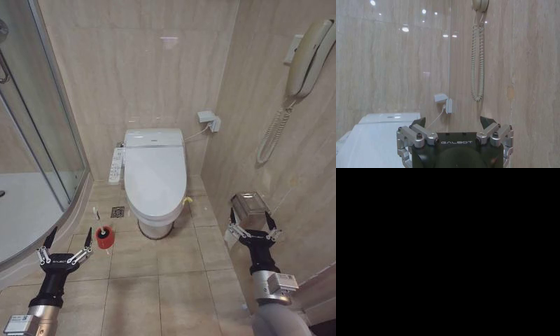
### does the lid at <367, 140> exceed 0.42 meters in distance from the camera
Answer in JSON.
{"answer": true}

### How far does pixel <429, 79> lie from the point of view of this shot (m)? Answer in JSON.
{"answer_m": 1.063}

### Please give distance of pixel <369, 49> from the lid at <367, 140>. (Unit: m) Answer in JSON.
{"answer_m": 0.607}

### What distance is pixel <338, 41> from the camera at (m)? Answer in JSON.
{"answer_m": 0.927}

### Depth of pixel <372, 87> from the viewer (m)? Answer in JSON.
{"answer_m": 0.959}

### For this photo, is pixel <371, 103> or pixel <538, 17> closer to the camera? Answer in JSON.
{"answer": "pixel <538, 17>"}

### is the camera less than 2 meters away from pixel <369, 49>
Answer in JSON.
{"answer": true}

